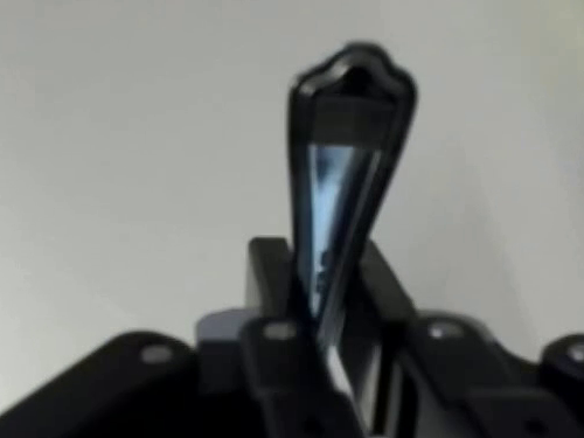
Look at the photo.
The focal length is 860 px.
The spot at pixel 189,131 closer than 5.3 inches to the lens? No
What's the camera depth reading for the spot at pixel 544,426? 4.1 inches
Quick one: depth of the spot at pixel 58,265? 12.8 inches
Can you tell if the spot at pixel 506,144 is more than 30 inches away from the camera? No
